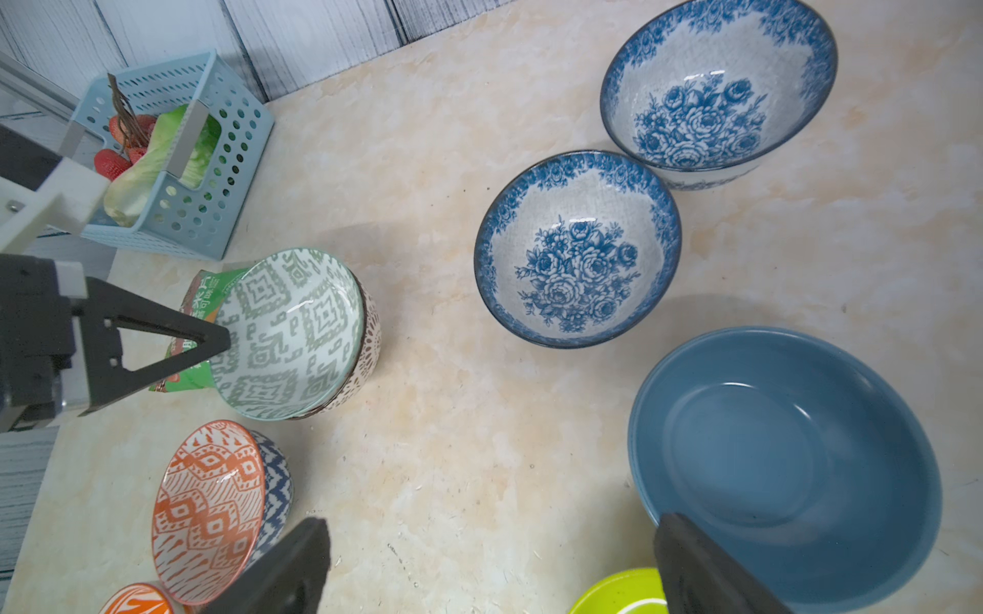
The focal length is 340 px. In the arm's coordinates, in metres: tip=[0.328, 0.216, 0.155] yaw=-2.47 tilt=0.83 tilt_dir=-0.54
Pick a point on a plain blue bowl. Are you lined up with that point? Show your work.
Plain blue bowl: pixel (780, 444)
Where the gripper would land, going straight down: (567, 469)
Offset right in the picture ~ 0.113 m
Offset up in the picture ~ 0.017 m
Picture right, in the arm's axes = (cos(yaw), sin(yaw)) = (cos(-2.47), sin(-2.47)) = (-0.783, -0.622)
Picture up, in the arm's axes = (-sin(yaw), cos(yaw)) = (0.622, -0.783)
Move = offset right * picture right + offset up * picture up = 0.113 * (-0.783, -0.622) + 0.017 * (0.622, -0.783) = (-0.078, -0.084) m
Goal = tip + move = (0.328, 0.216) + (-0.078, -0.084) = (0.250, 0.132) m
Distance to move = sqrt((-0.078)**2 + (-0.084)**2) = 0.115 m
Lined up (within 0.02 m)? 0.115 >= 0.02, so no
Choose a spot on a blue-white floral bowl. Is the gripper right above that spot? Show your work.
Blue-white floral bowl: pixel (578, 233)
Where the gripper would land, going straight down: (567, 469)
Offset right in the picture ~ 0.017 m
Offset up in the picture ~ 0.154 m
Picture right, in the arm's axes = (cos(yaw), sin(yaw)) = (cos(-2.47), sin(-2.47)) = (-0.783, -0.622)
Picture up, in the arm's axes = (-sin(yaw), cos(yaw)) = (0.622, -0.783)
Move = offset right * picture right + offset up * picture up = 0.017 * (-0.783, -0.622) + 0.154 * (0.622, -0.783) = (0.082, -0.131) m
Goal = tip + move = (0.328, 0.216) + (0.082, -0.131) = (0.410, 0.085) m
Distance to move = sqrt(0.082**2 + (-0.131)**2) = 0.155 m
Lined up (within 0.02 m)? 0.155 >= 0.02, so no
